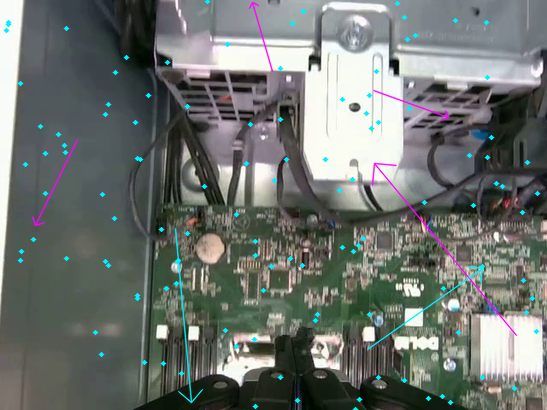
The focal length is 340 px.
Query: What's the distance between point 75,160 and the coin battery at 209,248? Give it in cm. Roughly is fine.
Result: 11 cm
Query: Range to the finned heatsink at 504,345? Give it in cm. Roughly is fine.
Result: 23 cm
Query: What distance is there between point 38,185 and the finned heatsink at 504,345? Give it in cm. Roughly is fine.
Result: 29 cm
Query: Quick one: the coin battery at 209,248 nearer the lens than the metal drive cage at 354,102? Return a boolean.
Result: false
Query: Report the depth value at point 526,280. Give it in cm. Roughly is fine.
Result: 24 cm
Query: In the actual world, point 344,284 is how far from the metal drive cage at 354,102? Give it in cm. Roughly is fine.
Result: 13 cm
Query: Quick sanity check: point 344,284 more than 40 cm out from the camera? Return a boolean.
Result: false
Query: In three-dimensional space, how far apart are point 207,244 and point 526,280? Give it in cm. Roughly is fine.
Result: 23 cm
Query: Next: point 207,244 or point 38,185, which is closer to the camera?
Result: point 38,185
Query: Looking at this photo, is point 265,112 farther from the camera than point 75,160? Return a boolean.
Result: true
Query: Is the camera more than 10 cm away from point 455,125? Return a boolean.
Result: true
